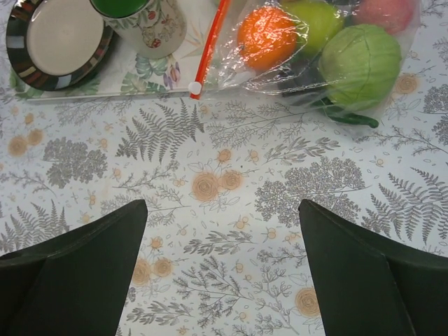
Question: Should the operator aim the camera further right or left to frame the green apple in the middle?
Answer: right

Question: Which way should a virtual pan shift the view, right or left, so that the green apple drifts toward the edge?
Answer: left

